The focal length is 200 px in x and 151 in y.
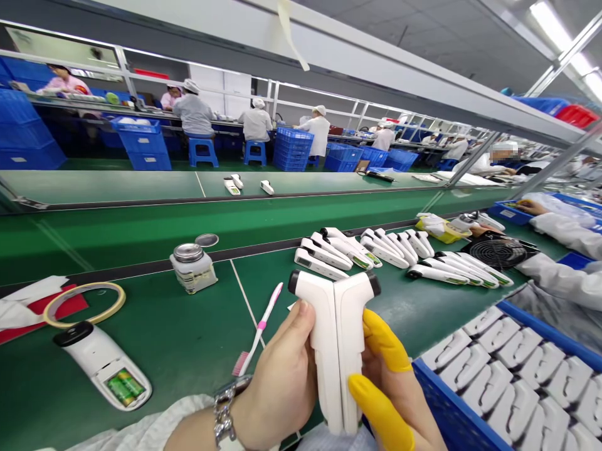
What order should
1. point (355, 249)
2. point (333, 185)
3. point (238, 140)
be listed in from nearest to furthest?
point (355, 249) → point (333, 185) → point (238, 140)

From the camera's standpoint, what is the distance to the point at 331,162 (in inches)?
154.46

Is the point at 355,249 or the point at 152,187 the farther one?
the point at 152,187

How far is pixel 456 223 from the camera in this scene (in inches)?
25.43

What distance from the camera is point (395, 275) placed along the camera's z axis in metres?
0.50

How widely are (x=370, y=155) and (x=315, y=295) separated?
445.5 centimetres

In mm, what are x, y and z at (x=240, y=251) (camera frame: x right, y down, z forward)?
(-142, 83, 461)

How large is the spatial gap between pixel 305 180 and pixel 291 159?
93.65 inches

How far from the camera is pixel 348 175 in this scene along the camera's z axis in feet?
4.38

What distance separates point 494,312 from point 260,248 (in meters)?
0.70

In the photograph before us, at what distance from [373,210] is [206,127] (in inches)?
106.74

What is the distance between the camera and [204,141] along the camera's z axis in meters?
2.59

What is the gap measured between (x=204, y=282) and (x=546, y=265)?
2.990 ft

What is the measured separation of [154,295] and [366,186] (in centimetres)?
123.2

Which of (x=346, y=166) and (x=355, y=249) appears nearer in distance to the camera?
(x=355, y=249)

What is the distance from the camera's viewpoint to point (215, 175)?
969mm

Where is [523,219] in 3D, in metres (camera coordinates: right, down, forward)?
(1.074, -0.039, 0.964)

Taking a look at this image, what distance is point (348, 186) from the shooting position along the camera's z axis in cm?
118.4

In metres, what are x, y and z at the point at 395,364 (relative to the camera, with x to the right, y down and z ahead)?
(0.073, 0.142, 0.150)

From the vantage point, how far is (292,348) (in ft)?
0.47

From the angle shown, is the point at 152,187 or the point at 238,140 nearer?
the point at 152,187

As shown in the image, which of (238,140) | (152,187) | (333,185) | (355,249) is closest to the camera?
(355,249)

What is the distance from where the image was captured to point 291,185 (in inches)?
40.23
